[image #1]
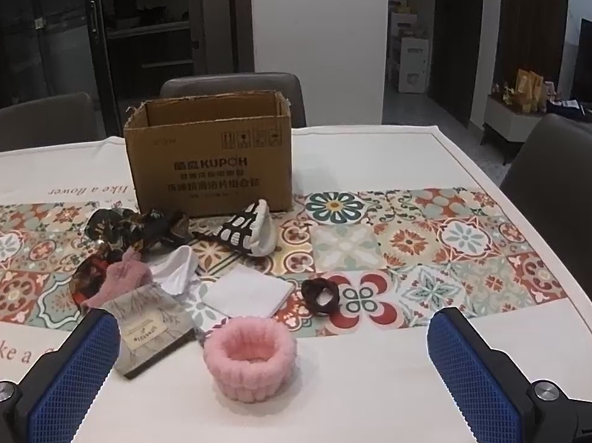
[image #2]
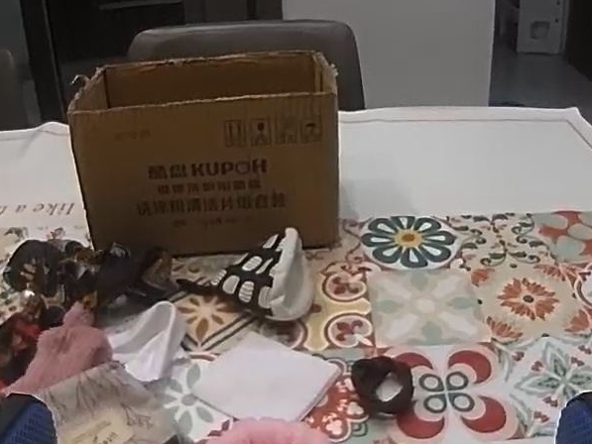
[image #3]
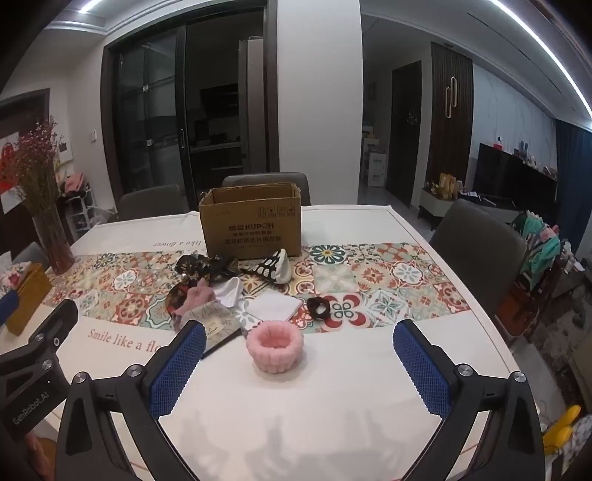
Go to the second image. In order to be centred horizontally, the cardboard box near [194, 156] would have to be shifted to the right.
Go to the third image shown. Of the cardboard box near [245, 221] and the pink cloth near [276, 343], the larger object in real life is the cardboard box.
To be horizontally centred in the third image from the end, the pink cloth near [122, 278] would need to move right.
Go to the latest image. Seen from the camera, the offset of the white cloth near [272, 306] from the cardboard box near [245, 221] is 7 cm right, 17 cm down and 8 cm back.
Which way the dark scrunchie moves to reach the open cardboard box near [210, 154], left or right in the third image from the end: left.
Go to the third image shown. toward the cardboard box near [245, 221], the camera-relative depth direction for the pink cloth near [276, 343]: farther
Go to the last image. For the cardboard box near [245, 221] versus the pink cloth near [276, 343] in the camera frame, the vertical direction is up.
